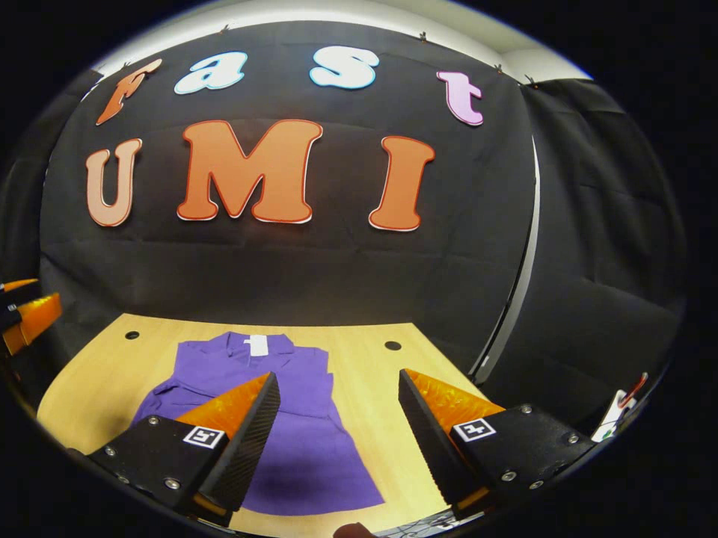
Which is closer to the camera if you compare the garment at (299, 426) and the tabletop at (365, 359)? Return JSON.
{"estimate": "garment"}
